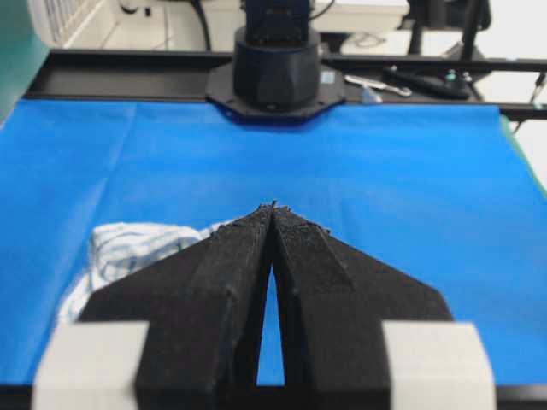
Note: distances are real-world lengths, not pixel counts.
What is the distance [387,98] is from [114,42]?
2571mm

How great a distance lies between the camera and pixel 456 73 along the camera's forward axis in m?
0.93

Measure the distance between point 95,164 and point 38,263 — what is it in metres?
0.18

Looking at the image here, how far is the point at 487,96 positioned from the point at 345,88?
22.6 cm

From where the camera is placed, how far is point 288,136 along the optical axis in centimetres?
73.3

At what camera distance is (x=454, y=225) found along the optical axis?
0.58 m

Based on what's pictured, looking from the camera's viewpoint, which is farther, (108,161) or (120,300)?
(108,161)

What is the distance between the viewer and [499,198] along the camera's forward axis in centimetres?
62.3

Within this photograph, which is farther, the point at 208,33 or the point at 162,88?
the point at 208,33

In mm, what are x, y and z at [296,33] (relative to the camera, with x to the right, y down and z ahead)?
(44, -230, 744)

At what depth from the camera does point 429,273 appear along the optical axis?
0.331 feet

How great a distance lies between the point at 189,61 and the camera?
3.070 ft

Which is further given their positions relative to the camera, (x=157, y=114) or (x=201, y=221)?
(x=157, y=114)

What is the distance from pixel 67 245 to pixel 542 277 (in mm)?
469

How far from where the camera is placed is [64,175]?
651mm

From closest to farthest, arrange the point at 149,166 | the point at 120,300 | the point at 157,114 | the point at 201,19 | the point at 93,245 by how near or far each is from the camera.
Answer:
the point at 120,300, the point at 93,245, the point at 149,166, the point at 157,114, the point at 201,19

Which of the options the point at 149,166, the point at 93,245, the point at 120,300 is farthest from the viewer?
the point at 149,166

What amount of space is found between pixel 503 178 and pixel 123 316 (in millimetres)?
649

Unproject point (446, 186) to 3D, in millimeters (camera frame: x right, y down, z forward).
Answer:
(216, -18, 642)

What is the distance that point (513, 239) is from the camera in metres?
0.56

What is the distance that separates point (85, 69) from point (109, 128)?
23.4 centimetres

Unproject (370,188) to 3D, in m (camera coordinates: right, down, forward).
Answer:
(0.125, -0.015, 0.637)

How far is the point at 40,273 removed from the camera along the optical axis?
0.52 meters
